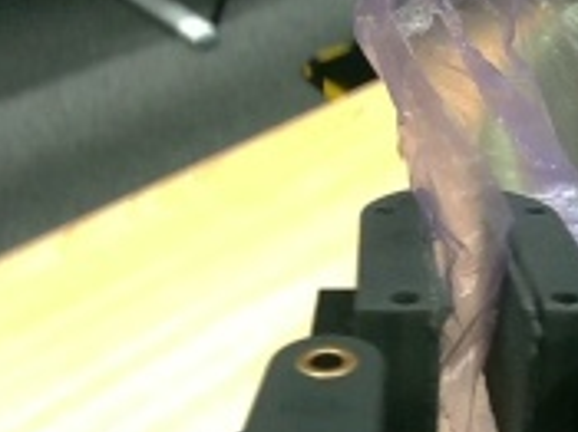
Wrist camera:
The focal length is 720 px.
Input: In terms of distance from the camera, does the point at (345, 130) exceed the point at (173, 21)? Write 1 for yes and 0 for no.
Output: 0
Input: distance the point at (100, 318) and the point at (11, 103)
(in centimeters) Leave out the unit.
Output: 144.7
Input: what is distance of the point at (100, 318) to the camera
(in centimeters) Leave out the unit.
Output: 37.6
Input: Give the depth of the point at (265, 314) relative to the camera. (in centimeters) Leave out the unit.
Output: 37.4
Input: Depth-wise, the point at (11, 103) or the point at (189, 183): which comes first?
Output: point at (189, 183)
